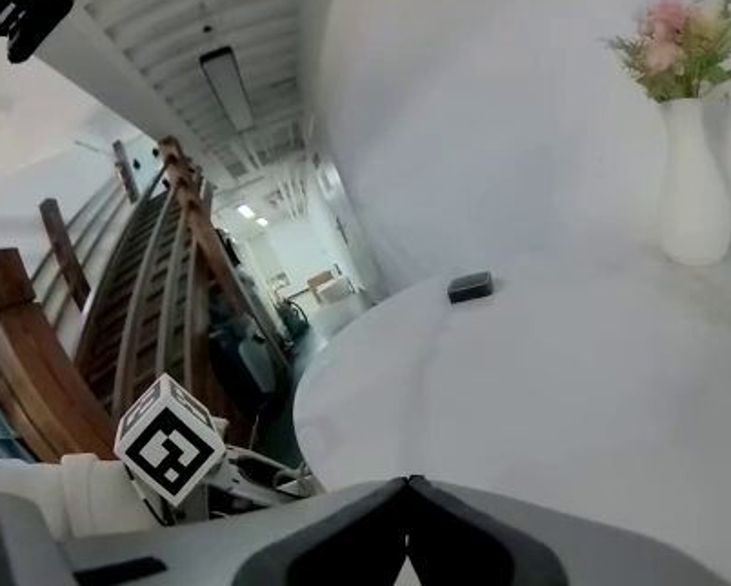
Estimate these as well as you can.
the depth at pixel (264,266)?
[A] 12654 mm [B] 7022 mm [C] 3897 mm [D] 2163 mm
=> [C] 3897 mm
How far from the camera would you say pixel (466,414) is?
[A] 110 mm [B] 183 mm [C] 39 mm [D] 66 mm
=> [B] 183 mm
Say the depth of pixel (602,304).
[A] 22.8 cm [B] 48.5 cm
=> [A] 22.8 cm
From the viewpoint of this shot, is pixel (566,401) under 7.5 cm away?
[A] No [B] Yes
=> [A] No
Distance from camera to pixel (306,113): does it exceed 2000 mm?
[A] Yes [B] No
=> [A] Yes
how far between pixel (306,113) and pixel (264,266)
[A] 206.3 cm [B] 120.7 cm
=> [A] 206.3 cm
